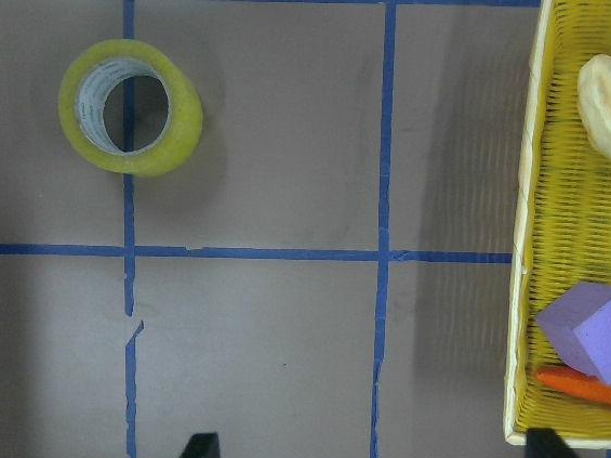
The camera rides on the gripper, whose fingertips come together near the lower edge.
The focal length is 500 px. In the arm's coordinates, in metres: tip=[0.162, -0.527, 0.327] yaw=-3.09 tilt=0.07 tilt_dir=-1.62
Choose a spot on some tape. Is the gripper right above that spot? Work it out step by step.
Tape: at (109, 62)
Where the gripper would land: (345, 311)
Offset right in the picture ≈ -0.194 m
Offset up in the picture ≈ 0.223 m
Picture right, in the arm's axes = (cos(yaw), sin(yaw)) = (cos(-3.09), sin(-3.09)) = (-0.999, -0.052)
Picture up, in the arm's axes = (-sin(yaw), cos(yaw)) = (0.052, -0.999)
Move = offset right × picture right + offset up × picture up = -0.194 × (-0.999, -0.052) + 0.223 × (0.052, -0.999) = (0.205, -0.213) m
Target = tip + move = (0.162, -0.527) + (0.205, -0.213) = (0.367, -0.740) m
Length of the move = √(0.205² + (-0.213)²) = 0.296 m
Lined up (within 0.02 m)? 0.296 ≥ 0.02, so no
